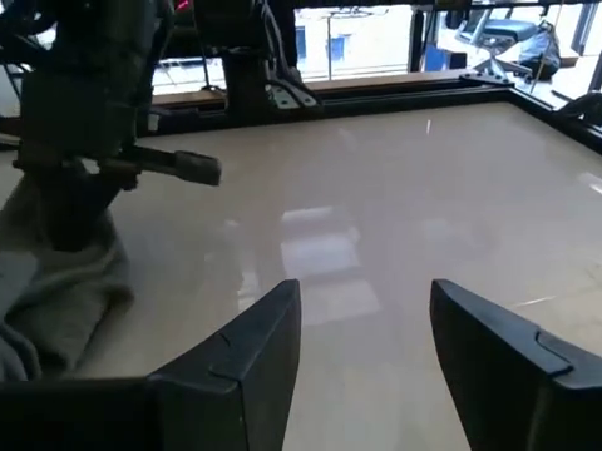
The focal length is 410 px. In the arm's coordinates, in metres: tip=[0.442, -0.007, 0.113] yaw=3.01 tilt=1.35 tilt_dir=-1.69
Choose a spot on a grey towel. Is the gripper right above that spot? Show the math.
Grey towel: pixel (19, 296)
Where the gripper would land: below the picture
Gap right in the picture ~ -0.167 m
Gap up in the picture ~ 0.068 m
Picture right, in the arm's axes = (cos(yaw), sin(yaw)) = (cos(3.01), sin(3.01)) = (-0.991, 0.131)
Picture up, in the arm's axes = (-sin(yaw), cos(yaw)) = (-0.131, -0.991)
Move = gap right * picture right + gap up * picture up = -0.167 * (-0.991, 0.131) + 0.068 * (-0.131, -0.991) = (0.157, -0.089) m
Target = tip + move = (0.442, -0.007) + (0.157, -0.089) = (0.599, -0.096) m
Distance to move = sqrt(0.157**2 + (-0.089)**2) = 0.180 m
Lined up (within 0.02 m)? 0.180 >= 0.02, so no
